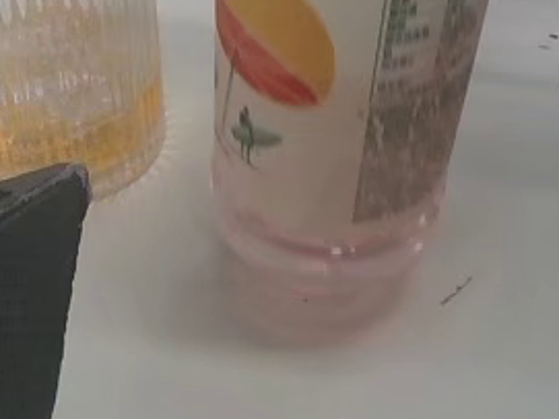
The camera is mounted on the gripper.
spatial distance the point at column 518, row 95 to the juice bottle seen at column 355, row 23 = 0.16 m
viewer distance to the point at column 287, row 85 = 0.17 m
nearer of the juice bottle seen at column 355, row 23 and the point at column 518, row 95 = the juice bottle seen at column 355, row 23
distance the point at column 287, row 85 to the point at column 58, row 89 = 0.08 m
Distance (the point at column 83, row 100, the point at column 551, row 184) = 0.15 m
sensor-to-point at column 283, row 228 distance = 0.21 m
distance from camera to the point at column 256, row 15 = 0.17 m
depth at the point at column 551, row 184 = 0.27 m
